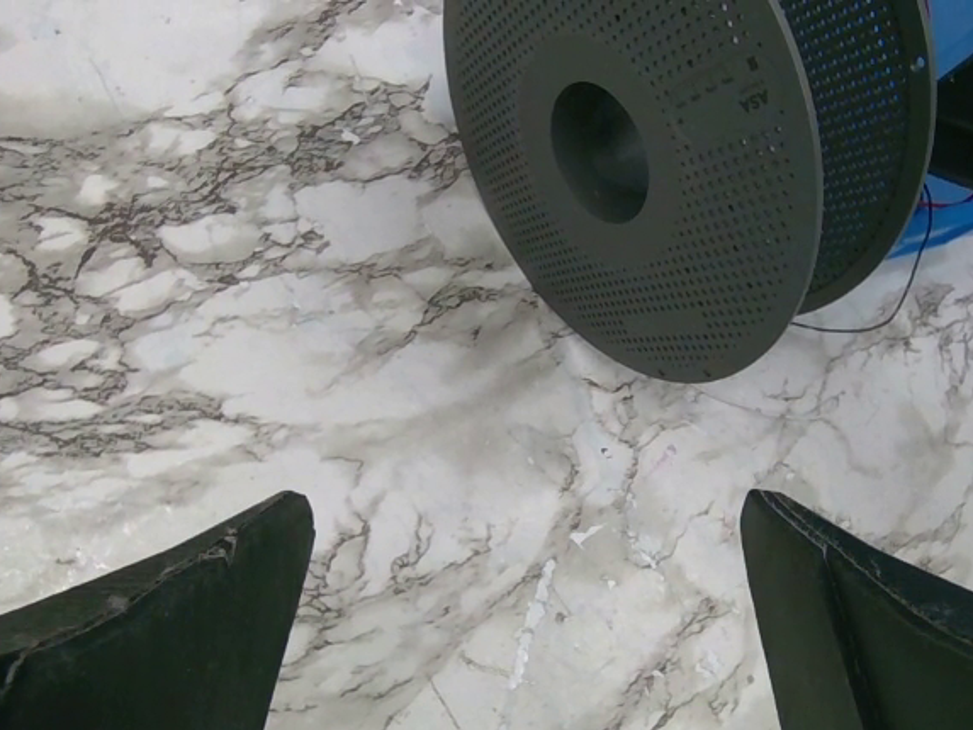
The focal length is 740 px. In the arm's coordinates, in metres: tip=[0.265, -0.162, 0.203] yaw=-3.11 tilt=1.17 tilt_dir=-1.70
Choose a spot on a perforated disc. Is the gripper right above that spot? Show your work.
Perforated disc: at (635, 109)
Spot straight below the gripper: (387, 569)
Offset right in the image ≈ 0.055 m
Offset up in the image ≈ 0.148 m
Image right, in the arm's axes = (cos(yaw), sin(yaw)) = (cos(-3.11), sin(-3.11)) = (-1.000, -0.032)
Image up, in the arm's axes = (-sin(yaw), cos(yaw)) = (0.032, -1.000)
Move = offset right * image right + offset up * image up = 0.055 * (-1.000, -0.032) + 0.148 * (0.032, -1.000) = (-0.050, -0.150) m
Goal = tip + move = (0.265, -0.162) + (-0.050, -0.150) = (0.215, -0.312) m
Length of the move = sqrt((-0.050)^2 + (-0.150)^2) = 0.158 m
Lined up (within 0.02 m)? 0.158 >= 0.02, so no
